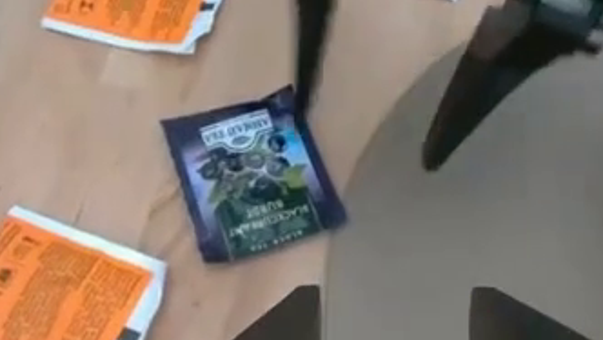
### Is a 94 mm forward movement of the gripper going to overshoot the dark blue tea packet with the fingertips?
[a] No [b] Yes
a

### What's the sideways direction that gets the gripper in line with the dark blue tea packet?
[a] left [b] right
a

